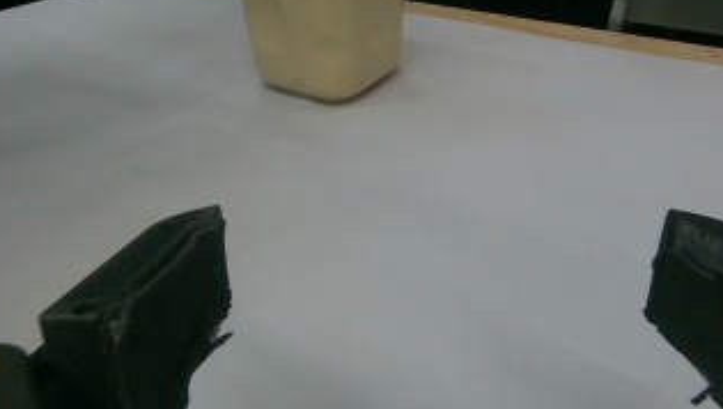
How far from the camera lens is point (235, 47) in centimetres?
41.9

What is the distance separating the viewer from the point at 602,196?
0.232 m

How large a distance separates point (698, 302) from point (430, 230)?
0.145 metres

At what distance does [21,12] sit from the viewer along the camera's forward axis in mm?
530

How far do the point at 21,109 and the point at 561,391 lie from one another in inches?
14.45

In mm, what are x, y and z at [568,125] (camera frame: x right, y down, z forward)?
(121, -47, 287)

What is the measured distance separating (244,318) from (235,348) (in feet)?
0.043

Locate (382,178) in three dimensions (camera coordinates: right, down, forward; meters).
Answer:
(0.011, -0.013, 0.255)

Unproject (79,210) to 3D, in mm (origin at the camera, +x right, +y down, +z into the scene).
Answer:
(-137, 3, 249)

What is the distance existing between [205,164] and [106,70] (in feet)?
0.594

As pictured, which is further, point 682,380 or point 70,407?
point 682,380

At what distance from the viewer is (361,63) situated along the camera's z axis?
31.0 centimetres

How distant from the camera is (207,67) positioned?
38.5cm

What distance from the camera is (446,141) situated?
280 millimetres

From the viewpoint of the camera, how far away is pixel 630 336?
0.554 feet

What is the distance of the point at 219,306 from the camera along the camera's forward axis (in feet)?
0.291

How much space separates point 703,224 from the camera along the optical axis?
0.260 ft

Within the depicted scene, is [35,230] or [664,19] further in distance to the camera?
[664,19]

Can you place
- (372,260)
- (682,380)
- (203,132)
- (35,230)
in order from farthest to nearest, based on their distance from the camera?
(203,132), (35,230), (372,260), (682,380)

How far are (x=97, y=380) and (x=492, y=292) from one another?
0.501 feet

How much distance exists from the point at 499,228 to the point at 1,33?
1.642ft

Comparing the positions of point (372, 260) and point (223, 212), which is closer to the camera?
point (372, 260)

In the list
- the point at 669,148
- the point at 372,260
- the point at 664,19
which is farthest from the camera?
the point at 664,19
